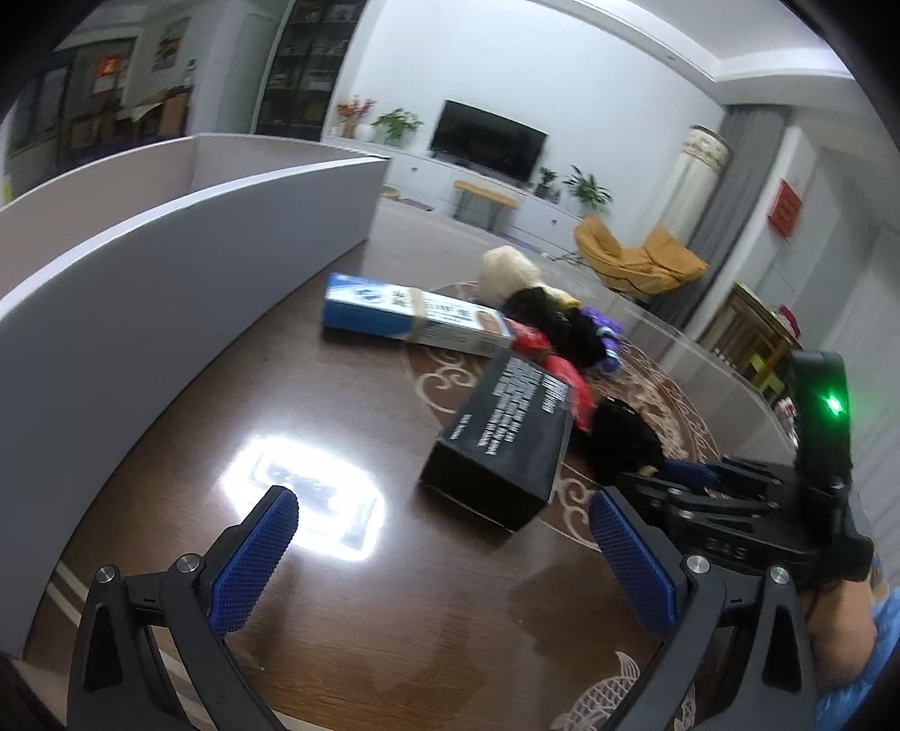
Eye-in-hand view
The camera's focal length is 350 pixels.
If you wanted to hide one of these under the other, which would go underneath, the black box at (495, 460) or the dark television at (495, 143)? The black box
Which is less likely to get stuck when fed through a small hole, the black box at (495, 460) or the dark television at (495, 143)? The black box
